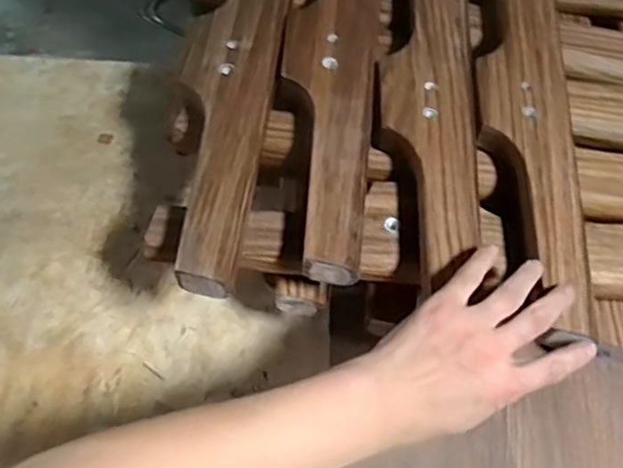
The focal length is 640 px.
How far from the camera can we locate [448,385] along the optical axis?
41.8cm

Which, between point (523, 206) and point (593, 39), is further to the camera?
point (593, 39)

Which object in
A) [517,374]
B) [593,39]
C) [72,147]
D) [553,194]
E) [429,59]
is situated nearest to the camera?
[517,374]

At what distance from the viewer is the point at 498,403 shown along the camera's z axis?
42.4 cm

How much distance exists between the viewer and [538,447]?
577 mm

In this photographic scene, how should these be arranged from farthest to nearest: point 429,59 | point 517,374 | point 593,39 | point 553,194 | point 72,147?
point 72,147 > point 593,39 > point 429,59 > point 553,194 > point 517,374

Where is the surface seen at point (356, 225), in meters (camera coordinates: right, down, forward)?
(0.036, -0.007, 0.512)

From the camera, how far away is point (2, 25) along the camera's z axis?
1981 mm

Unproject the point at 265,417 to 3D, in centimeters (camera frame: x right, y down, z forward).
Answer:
(-2.6, 10.5, 37.9)

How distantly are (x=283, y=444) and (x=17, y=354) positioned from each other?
384 mm

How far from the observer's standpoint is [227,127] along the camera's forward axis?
0.550 m

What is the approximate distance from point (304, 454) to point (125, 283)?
36.8cm

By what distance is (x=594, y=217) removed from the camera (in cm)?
55.7

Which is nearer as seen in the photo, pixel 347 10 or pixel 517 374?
pixel 517 374

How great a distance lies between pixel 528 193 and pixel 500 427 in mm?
217

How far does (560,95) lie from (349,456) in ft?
1.256

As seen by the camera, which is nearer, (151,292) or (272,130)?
(272,130)

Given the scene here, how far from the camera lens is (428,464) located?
56.1 cm

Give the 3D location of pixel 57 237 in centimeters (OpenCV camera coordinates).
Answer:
(-27.6, 0.2, 71.7)

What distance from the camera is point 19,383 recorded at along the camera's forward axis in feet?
2.101

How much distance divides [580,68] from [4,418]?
0.670m

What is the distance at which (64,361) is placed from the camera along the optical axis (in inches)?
25.67

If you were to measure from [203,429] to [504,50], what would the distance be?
0.450 m
